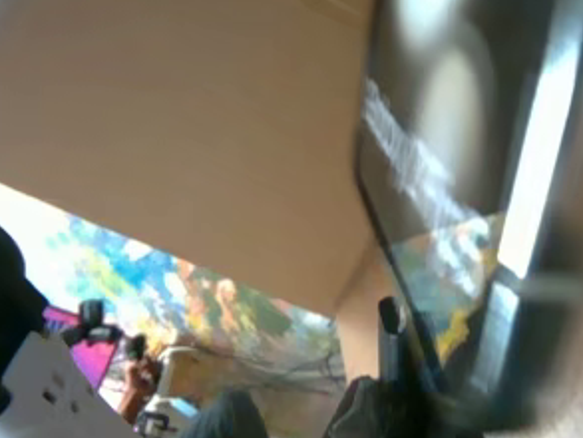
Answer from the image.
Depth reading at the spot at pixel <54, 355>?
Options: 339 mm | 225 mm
339 mm
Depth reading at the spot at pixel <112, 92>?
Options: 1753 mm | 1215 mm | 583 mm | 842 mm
842 mm
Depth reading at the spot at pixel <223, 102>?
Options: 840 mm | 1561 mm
840 mm
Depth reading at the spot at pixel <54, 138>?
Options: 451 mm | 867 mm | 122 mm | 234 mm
867 mm
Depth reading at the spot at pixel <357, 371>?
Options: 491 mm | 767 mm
767 mm
